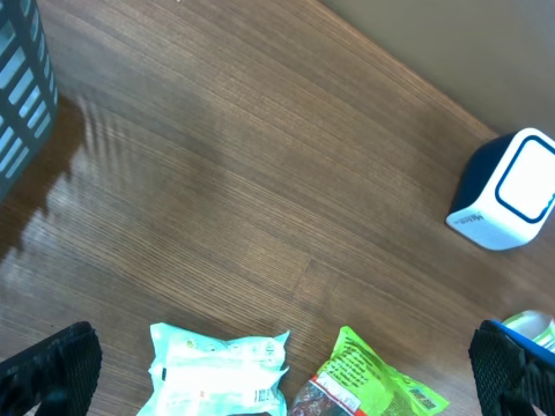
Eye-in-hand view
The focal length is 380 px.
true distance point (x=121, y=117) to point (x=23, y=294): 17.6cm.
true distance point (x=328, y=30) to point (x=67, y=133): 30.9cm.
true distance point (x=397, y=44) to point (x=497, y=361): 45.7cm.
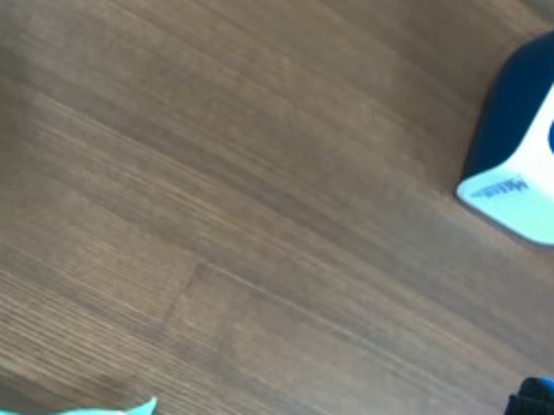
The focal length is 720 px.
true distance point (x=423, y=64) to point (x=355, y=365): 19.9cm.
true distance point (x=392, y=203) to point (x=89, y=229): 19.2cm.
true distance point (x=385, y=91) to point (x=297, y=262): 12.8cm.
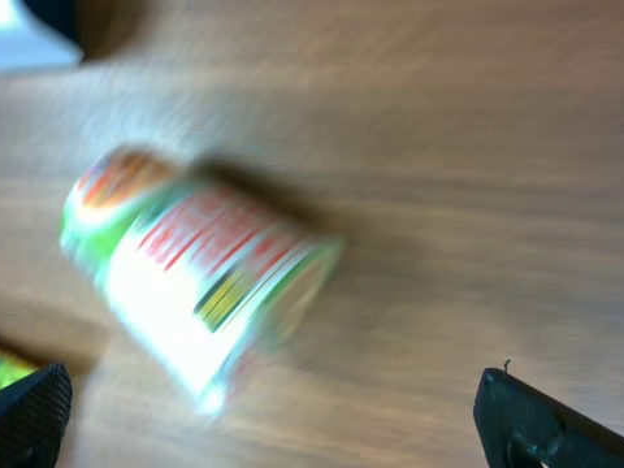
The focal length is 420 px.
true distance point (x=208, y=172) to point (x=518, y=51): 16.0cm.
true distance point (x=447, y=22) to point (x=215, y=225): 14.0cm.
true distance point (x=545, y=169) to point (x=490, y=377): 13.8cm.
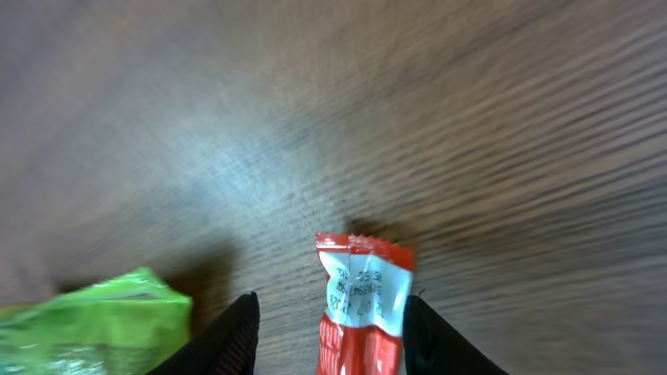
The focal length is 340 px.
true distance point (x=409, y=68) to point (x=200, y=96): 8.6cm.
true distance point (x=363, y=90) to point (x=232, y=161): 6.1cm.
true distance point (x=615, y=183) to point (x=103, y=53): 20.6cm.
